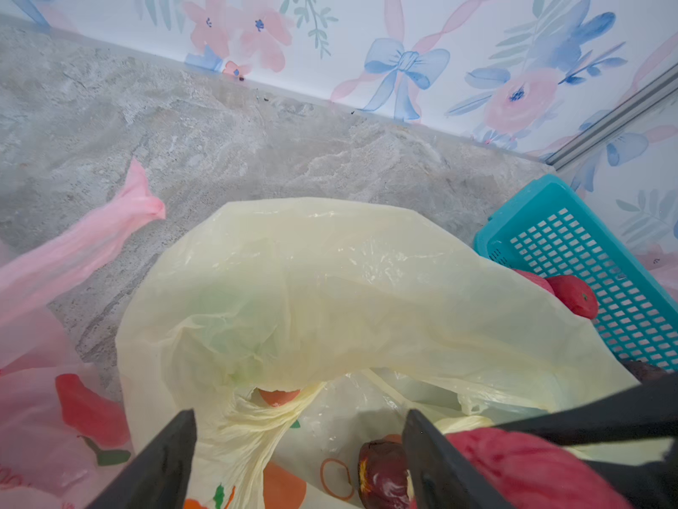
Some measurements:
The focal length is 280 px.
Q: What's the depth to the dark red fruit at column 571, row 290?
A: 14.0 in
Q: Tell me the sideways offset of the dark red fruit at column 571, row 290 relative to the end effector.
A: right by 13.4 in
